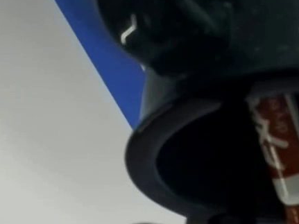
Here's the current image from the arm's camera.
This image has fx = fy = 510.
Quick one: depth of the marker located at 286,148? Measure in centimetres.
17.2 centimetres
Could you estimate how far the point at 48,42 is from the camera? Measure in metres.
0.257 metres
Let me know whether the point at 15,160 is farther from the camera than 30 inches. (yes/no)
No
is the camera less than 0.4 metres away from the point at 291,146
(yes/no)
Yes
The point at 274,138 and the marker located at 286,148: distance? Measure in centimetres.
0.6 centimetres
